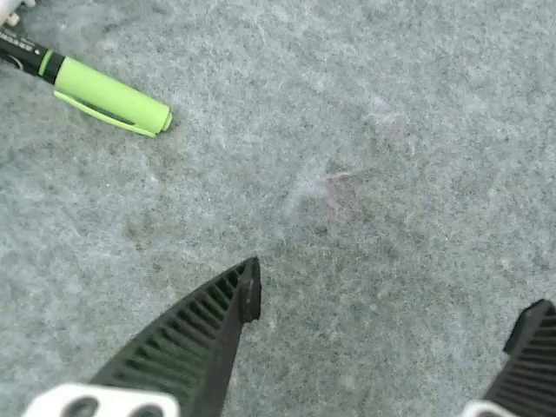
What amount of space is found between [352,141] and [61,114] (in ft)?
0.39

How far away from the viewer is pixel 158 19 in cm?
17.2

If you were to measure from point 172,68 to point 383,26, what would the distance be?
0.355 ft

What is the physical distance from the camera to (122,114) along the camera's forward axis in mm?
151

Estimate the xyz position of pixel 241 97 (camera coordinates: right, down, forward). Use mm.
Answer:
(-19, -49, 171)

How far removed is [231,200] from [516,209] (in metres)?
0.14

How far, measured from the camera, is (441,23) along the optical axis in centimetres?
20.9

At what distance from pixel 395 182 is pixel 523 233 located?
6.8cm

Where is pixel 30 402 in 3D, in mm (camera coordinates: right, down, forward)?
(-83, 63, 127)

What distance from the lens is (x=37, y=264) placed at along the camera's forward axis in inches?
5.43

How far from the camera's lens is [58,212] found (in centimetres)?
14.3

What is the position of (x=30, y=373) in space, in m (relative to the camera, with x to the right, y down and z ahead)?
(-0.084, 0.055, 0.129)

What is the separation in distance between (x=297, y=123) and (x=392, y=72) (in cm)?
5.9

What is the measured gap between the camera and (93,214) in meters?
0.15

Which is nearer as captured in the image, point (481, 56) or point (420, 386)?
point (420, 386)

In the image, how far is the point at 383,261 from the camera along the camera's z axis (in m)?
0.17

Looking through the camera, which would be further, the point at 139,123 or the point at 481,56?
the point at 481,56

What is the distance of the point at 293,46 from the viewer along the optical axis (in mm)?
184

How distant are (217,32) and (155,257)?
0.10 metres

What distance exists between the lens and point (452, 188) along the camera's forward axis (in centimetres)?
18.4
